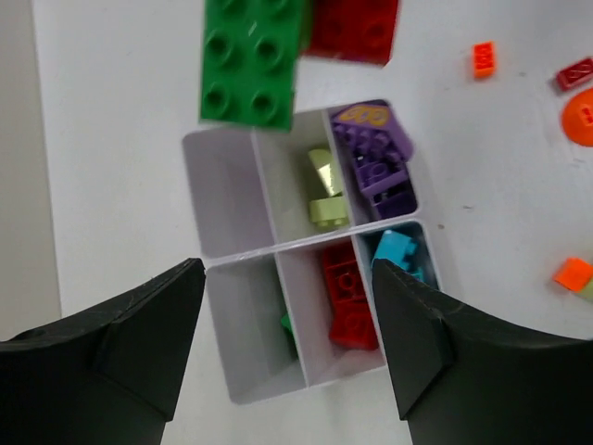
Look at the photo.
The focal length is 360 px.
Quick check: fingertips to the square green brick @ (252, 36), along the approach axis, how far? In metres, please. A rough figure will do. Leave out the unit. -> 0.04
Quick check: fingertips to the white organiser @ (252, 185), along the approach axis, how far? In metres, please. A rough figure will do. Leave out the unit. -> 0.17
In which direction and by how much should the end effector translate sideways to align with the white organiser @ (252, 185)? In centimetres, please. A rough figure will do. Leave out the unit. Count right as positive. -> -4
